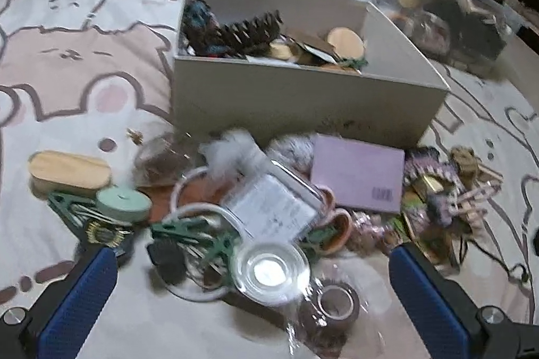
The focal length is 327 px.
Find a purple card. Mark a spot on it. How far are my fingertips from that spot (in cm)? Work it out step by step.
Where the fingertips would meet: pixel (249, 237), depth ≈ 13.1 cm
Purple card: pixel (360, 174), depth ≈ 30.6 cm
Forward = object depth − fingertip depth = 30.6 − 13.1 = 17.5 cm
Right of the fingertips ≈ 10.8 cm
Down from the fingertips ≈ -1.4 cm
Total distance = √(forward² + right² + down²) = √(17.5² + 10.8² + (-1.4)²) = 20.6 cm
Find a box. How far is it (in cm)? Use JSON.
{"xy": [307, 102], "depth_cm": 31.9}
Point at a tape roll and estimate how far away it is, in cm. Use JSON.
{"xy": [334, 304], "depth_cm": 23.0}
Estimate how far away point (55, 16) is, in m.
0.50
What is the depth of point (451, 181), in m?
0.33
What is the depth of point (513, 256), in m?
0.30
